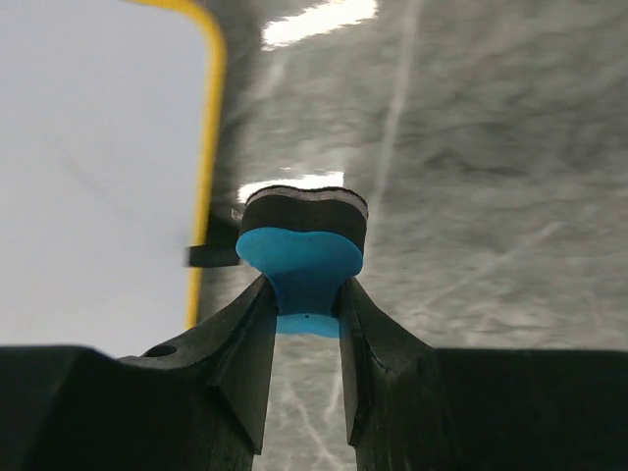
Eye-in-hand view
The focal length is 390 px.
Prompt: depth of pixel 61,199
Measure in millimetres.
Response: Estimated at 178 mm.

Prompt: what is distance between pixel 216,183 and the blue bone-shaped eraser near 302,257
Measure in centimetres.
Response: Roughly 12.5 cm.

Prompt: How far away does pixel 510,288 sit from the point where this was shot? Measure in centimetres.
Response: Looks like 20.0 cm.

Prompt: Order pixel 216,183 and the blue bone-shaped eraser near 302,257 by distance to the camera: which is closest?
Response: The closer one is the blue bone-shaped eraser near 302,257.

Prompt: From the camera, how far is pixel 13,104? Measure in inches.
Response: 5.9 in or so.

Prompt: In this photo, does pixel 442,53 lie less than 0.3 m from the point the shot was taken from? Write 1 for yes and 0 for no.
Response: 1

